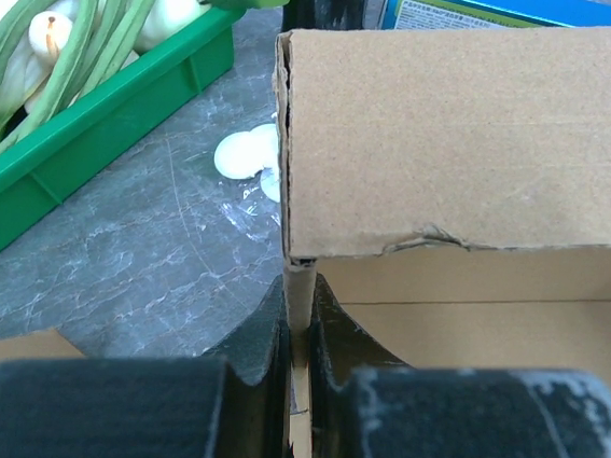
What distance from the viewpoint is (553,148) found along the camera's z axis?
0.08 meters

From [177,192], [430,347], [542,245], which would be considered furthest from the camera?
[177,192]

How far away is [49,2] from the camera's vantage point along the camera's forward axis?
9.62 inches

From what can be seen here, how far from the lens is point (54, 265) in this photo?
262mm

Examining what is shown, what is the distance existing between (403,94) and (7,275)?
0.27 meters

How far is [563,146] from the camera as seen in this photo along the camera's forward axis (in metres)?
0.08

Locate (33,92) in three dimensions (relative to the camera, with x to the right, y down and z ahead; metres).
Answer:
(-0.170, -0.086, 0.263)

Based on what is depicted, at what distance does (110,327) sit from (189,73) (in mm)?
177

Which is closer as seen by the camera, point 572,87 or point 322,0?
point 572,87

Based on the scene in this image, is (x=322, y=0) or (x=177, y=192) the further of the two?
(x=177, y=192)

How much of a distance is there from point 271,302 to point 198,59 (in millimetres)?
234

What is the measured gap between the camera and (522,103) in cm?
8.1

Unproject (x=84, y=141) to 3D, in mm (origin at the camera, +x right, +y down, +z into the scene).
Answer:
(-135, -53, 257)

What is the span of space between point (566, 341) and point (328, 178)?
221mm

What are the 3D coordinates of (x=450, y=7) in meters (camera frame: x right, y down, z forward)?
(0.109, -0.166, 0.314)

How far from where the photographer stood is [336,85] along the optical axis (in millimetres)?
85

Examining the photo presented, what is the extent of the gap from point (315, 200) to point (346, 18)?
9.65 inches

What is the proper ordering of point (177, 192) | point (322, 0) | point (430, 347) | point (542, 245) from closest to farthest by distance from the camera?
point (542, 245)
point (430, 347)
point (322, 0)
point (177, 192)

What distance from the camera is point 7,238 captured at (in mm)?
259

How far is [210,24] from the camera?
0.28 m

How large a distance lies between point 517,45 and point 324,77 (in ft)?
0.14

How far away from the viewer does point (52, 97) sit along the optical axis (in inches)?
9.20

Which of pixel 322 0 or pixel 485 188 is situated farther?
pixel 322 0
